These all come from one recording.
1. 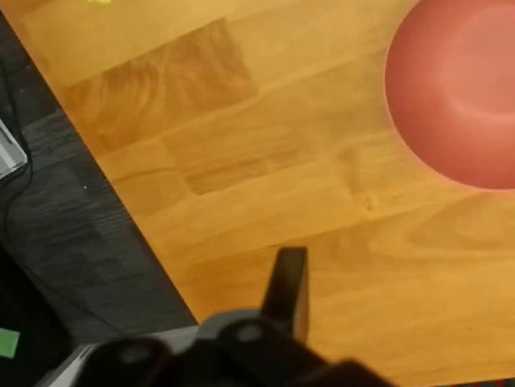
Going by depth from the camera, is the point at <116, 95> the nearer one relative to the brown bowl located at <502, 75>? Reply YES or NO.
NO
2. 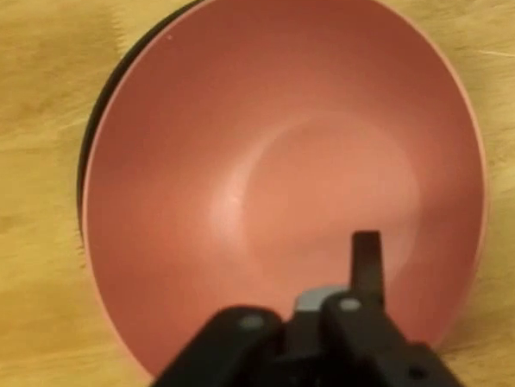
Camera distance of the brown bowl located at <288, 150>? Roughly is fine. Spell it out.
thirty-two centimetres
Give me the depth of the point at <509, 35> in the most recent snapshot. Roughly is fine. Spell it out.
twenty-nine centimetres
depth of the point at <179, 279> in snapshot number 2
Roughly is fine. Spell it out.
thirty-one centimetres
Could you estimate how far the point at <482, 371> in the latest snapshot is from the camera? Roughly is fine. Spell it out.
thirty centimetres
